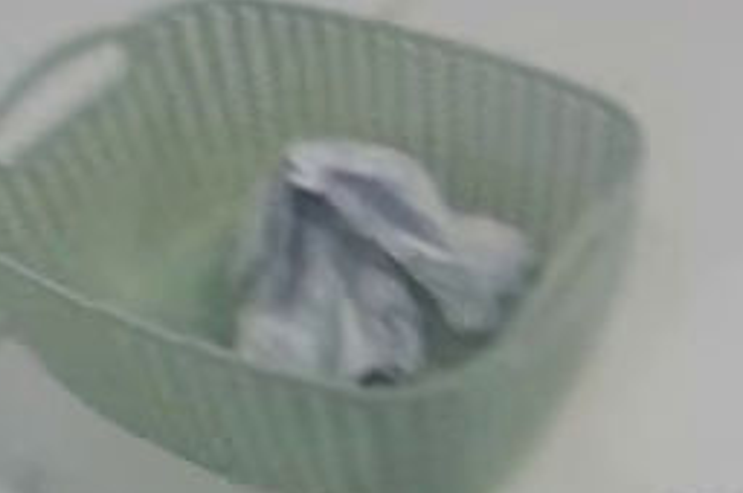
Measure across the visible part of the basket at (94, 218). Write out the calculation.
True span ≈ 16.8 cm
Edges: (195, 462), (361, 20)
Span in pixels = sqrt((361 - 195)^2 + (462 - 20)^2) = 472 px
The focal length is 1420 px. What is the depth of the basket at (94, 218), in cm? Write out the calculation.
Distance from the camera = focal length * true span / span in pixels = 1420 * 16.8 / 472 = 50.5 cm
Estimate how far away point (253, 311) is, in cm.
50.0
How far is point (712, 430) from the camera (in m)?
0.477
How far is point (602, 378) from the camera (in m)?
0.497
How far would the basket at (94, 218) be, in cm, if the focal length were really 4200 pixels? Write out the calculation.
Distance from the camera = focal length * true span / span in pixels = 4200 * 16.8 / 472 = 149.5 cm
